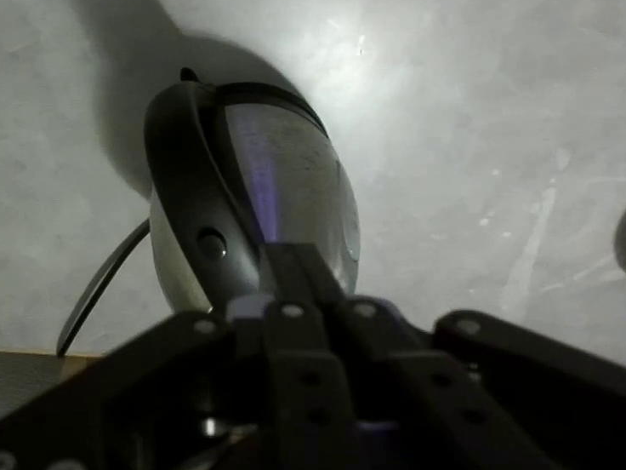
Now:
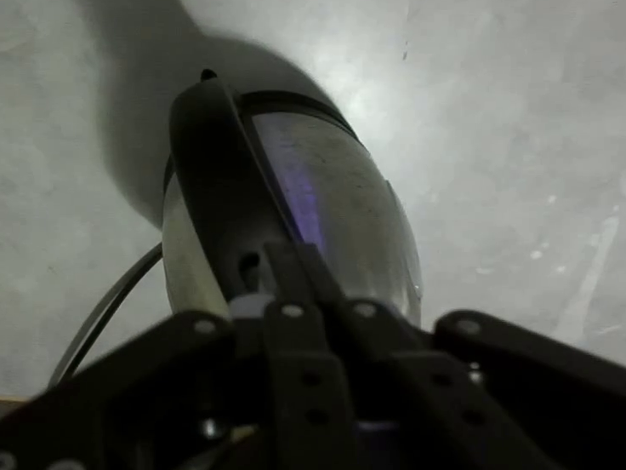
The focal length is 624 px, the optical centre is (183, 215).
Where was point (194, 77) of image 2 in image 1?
[175, 74]
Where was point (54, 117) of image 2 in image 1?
[57, 107]
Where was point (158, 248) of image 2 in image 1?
[147, 222]
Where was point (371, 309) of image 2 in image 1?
on the gripper
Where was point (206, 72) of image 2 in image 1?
[184, 71]
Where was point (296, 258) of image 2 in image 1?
on the gripper
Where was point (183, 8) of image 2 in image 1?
[165, 12]
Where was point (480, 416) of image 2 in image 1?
on the gripper
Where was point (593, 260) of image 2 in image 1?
[535, 226]
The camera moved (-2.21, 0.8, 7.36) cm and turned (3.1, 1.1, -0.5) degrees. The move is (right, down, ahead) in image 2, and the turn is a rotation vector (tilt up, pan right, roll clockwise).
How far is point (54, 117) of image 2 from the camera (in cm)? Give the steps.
Match in image 1: (57, 107)
Lens distortion: small
Corrected for the turn = (57, 107) rotated by (-3.1, -1.1, 0.5) degrees = (46, 140)
Disparity in y = 140 - 117 = 23 px
Pixels from centre = 140 - 215 = -75 px
Depth = (focal length · move down - pixels from centre · move ahead) / disparity = (624 · 0.8 - (-75) · 7.36) / 23 = (499.2 - (-552)) / 23 = 1051.2 / 23 = 45.7 cm
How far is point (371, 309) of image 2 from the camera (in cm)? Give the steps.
Match in image 1: it moves with the camera, so can't triangulate
Depth ≈ 12.8 cm
